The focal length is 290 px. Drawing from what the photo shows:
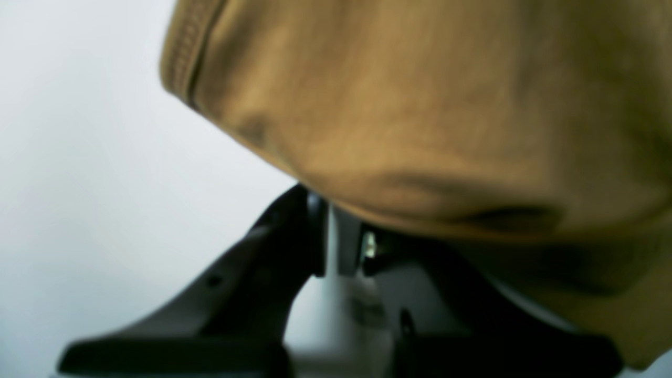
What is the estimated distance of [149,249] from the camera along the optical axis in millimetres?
124

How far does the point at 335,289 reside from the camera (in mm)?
112

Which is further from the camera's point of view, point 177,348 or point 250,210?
point 250,210

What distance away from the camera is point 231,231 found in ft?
0.382

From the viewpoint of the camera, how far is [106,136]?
0.388 feet

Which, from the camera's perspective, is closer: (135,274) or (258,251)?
(258,251)

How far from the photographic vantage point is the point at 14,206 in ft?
0.434

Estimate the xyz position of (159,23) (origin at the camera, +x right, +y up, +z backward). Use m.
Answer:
(-0.069, 0.063, -0.106)

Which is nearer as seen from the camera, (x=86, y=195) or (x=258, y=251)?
(x=258, y=251)

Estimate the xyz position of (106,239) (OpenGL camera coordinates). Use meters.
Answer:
(-0.106, -0.021, -0.127)

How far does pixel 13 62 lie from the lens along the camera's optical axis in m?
0.118

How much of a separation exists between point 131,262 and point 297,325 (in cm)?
8.0

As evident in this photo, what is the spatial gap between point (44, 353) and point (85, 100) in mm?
136

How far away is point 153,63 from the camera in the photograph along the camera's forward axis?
10.9cm

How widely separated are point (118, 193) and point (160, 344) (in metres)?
0.111

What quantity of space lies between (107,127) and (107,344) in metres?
0.112

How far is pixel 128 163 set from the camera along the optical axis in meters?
0.119

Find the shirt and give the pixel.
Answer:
[430, 105]
